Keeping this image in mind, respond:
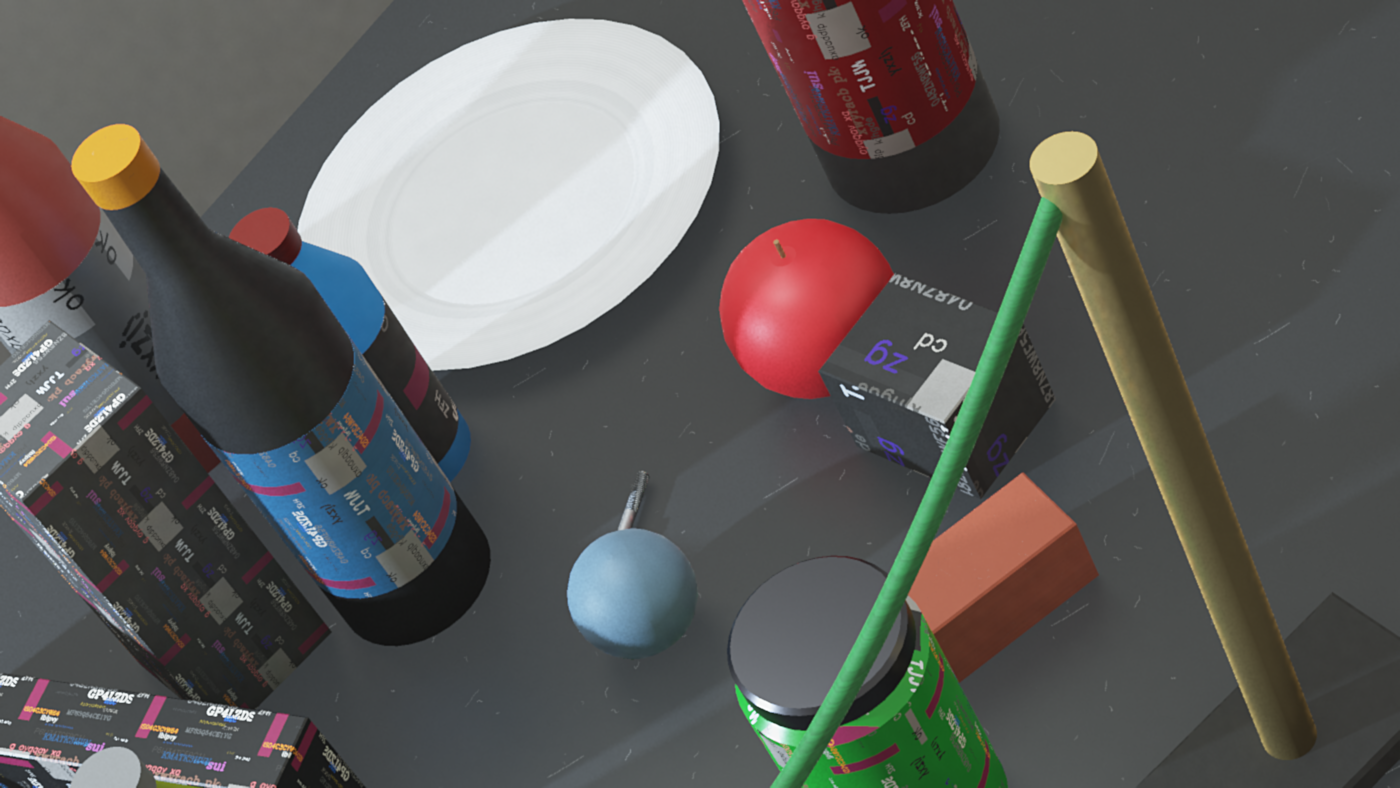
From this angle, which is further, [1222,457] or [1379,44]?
[1379,44]

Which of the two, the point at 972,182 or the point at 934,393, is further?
the point at 972,182

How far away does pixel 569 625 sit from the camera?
1401mm

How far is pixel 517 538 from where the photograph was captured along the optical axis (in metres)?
1.444

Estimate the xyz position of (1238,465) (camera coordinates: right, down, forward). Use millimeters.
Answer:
(229, 30, 1327)

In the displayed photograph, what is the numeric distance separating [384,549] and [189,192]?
0.717 metres

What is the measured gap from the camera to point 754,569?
4.541ft

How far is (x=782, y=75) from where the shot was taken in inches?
56.78

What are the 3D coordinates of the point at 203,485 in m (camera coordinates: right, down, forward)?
(-0.216, 0.040, 1.357)

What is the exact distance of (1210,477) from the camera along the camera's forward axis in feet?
3.554

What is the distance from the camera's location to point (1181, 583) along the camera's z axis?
4.267 feet

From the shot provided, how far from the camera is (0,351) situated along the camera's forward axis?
1.962 m

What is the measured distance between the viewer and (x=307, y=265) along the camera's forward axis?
1.387 meters

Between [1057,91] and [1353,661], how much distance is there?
37.7 cm

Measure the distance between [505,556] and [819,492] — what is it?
152 mm

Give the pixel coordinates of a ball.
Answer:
(632,593)

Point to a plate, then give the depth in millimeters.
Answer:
(520,184), 1585 millimeters

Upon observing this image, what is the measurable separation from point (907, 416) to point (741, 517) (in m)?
0.105

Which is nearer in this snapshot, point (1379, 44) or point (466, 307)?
point (1379, 44)
